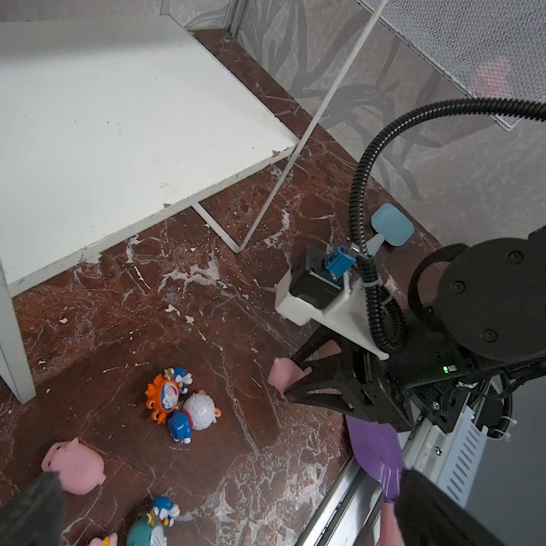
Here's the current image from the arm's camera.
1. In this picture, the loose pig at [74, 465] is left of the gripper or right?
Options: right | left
left
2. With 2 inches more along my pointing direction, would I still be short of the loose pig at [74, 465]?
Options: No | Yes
Yes
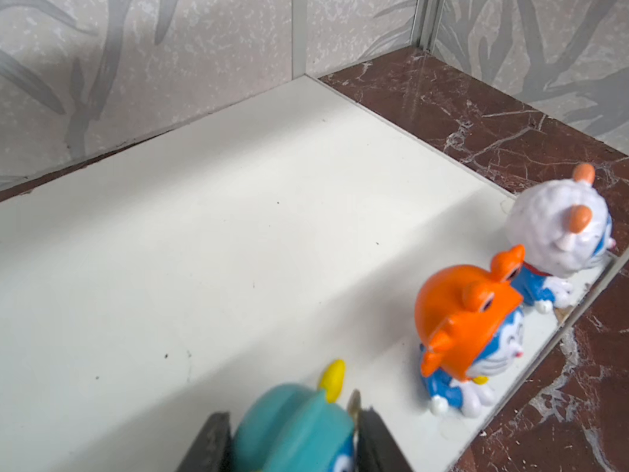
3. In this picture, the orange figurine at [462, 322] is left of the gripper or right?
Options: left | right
right
